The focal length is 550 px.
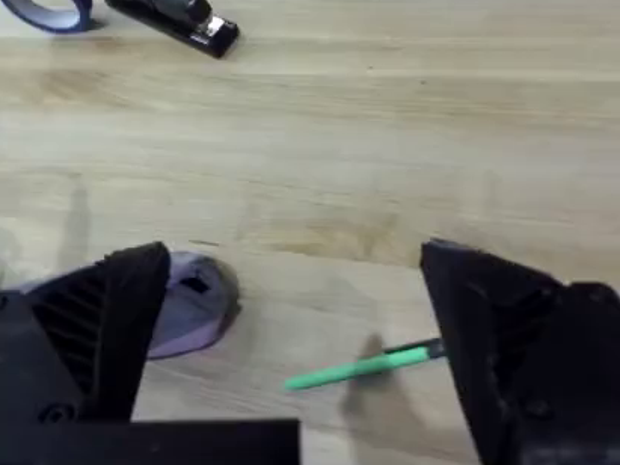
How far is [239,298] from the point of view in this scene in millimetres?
475

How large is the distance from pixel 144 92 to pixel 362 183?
26.6cm

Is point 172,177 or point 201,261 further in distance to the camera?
point 172,177

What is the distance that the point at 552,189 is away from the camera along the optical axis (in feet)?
1.46

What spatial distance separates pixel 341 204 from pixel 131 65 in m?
0.30

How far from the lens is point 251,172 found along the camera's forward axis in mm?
516

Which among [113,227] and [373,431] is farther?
[113,227]

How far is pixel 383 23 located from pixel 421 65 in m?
0.07

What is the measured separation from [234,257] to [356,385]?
0.15 metres

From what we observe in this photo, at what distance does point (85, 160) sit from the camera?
0.57 metres

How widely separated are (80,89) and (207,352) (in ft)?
1.12

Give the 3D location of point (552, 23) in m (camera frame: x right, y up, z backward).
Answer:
(0.217, 0.188, -0.496)

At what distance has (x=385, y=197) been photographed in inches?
18.73

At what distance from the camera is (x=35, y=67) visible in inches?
24.97

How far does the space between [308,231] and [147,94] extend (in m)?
0.25

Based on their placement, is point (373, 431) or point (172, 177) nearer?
point (373, 431)

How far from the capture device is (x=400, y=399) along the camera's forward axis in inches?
16.44

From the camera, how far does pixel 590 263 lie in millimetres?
420

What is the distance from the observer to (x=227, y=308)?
45.6 centimetres

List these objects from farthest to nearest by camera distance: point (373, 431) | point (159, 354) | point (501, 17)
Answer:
point (501, 17)
point (159, 354)
point (373, 431)

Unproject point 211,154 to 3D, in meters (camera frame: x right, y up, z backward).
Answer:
(-0.096, 0.076, -0.533)

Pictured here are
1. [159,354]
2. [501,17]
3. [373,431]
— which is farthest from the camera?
[501,17]

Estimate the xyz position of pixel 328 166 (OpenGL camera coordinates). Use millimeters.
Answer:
(16, 60, -499)
